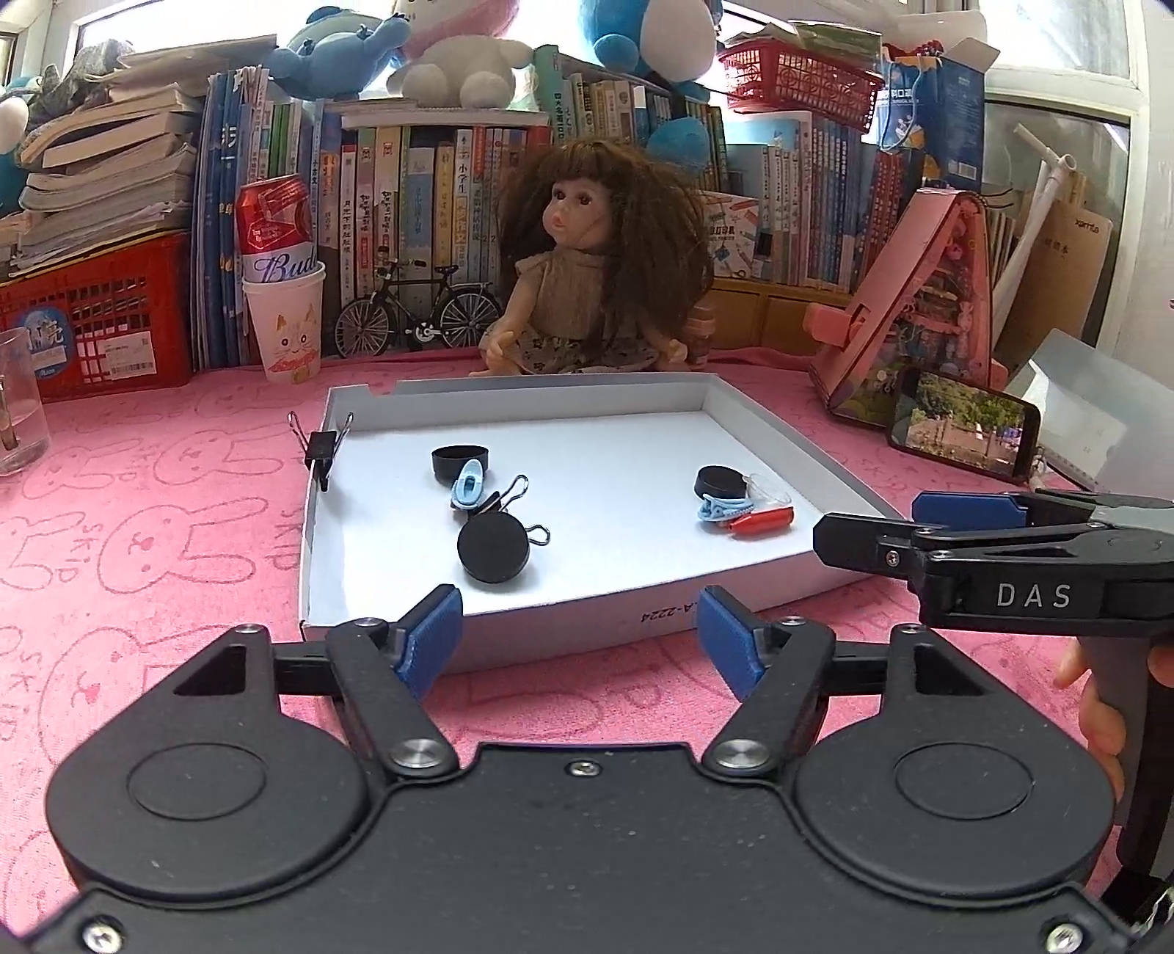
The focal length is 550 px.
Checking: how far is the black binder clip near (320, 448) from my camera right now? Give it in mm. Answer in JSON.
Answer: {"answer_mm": 264}
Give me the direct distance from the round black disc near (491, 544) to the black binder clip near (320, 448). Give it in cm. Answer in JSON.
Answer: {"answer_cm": 11}
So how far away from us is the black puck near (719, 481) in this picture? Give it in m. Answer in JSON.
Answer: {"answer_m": 0.33}
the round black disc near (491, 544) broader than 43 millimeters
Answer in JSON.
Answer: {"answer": false}
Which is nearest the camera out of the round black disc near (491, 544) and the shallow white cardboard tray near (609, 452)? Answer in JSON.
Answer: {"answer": "round black disc"}
